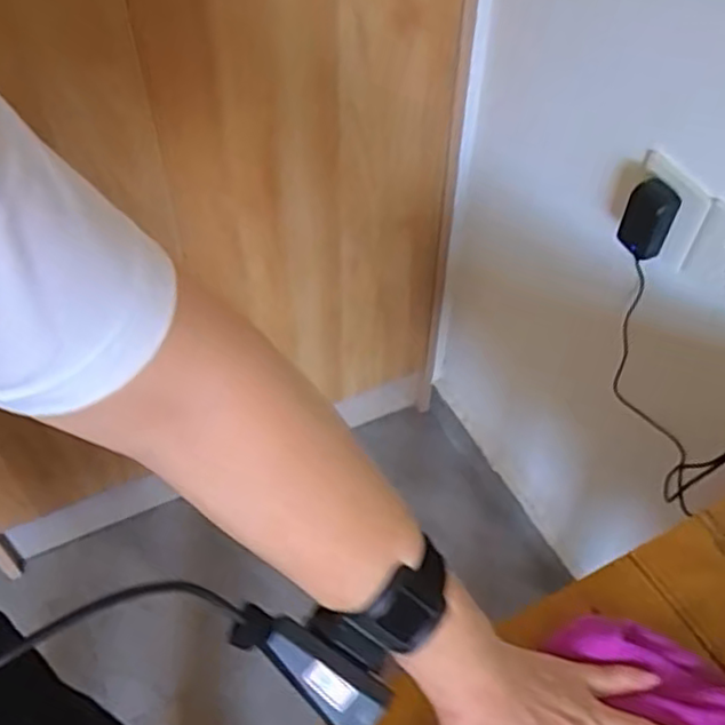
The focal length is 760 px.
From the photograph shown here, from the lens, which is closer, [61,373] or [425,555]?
[61,373]

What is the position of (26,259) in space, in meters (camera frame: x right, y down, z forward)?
(-0.108, -0.033, 0.243)

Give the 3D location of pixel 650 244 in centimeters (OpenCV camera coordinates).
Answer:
(28.4, -11.7, 74.7)

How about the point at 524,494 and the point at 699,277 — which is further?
the point at 524,494

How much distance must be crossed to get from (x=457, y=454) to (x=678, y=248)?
0.719 meters

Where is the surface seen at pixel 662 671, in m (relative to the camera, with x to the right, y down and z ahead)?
(0.177, 0.182, 0.445)

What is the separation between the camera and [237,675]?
3.573 feet

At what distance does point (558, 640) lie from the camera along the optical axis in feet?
1.471

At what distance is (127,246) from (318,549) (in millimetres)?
159

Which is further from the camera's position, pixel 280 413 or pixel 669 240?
pixel 669 240

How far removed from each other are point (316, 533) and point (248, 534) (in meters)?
0.031

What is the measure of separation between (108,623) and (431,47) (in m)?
0.923

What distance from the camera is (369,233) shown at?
1.047 meters

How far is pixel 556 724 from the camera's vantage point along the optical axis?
1.292 ft

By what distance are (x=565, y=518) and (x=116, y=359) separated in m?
1.023

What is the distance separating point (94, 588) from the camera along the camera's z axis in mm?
1216

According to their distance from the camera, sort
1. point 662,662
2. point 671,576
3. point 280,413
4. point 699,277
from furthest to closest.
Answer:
1. point 699,277
2. point 671,576
3. point 662,662
4. point 280,413

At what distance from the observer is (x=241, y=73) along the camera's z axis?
2.692 ft

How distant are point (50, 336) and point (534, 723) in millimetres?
303

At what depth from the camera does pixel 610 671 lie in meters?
0.433

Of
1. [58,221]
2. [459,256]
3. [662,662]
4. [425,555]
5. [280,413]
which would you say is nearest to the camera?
[58,221]

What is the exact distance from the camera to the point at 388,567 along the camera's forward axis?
1.167 ft

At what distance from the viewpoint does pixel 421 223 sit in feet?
3.560
